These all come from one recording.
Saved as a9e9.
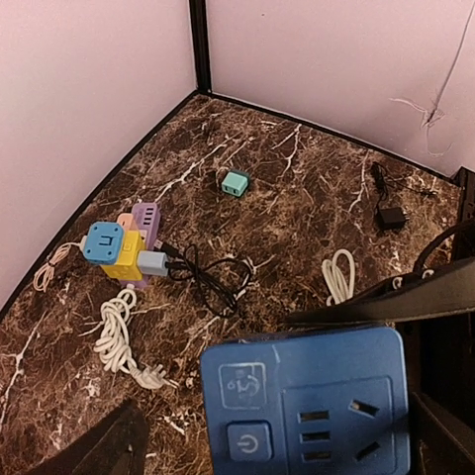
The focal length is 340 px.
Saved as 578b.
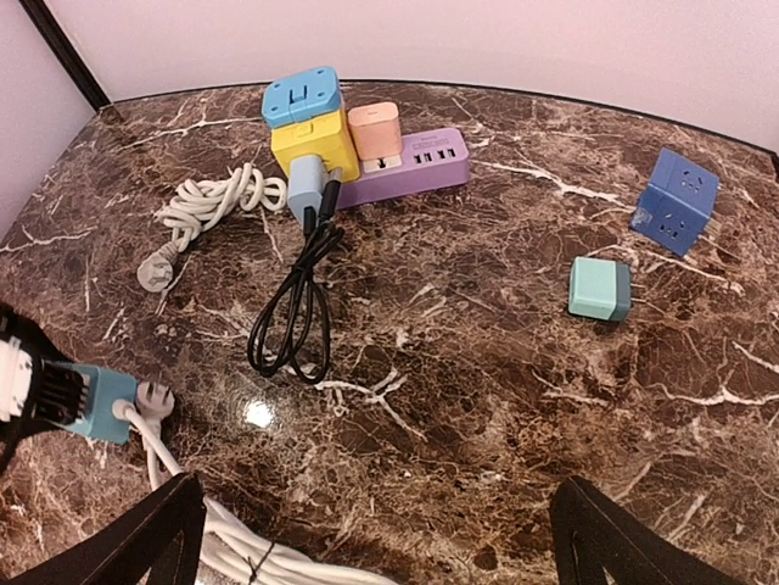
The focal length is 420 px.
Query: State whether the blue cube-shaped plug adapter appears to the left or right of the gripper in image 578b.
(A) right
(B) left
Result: (B) left
